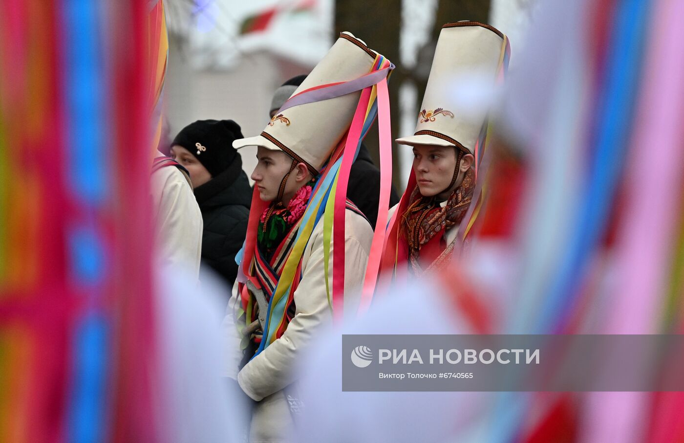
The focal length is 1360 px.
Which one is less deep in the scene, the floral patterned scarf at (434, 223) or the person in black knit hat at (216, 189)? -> The floral patterned scarf
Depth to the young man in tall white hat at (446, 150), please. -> 3.84 m
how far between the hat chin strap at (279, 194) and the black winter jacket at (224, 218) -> 0.82 m
